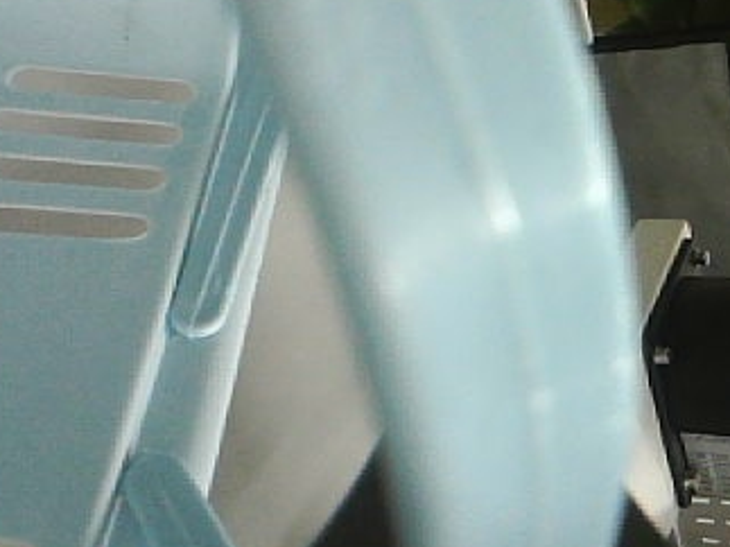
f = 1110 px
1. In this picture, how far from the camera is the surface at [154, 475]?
21.1 cm
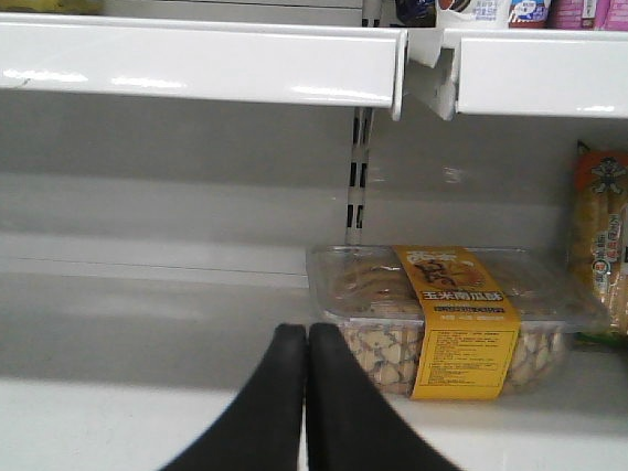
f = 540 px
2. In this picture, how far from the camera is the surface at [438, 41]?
21.6 cm
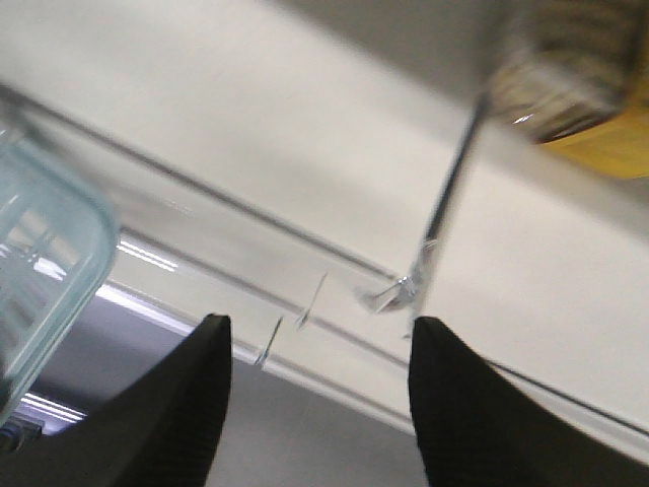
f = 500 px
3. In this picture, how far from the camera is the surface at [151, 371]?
8.9 cm
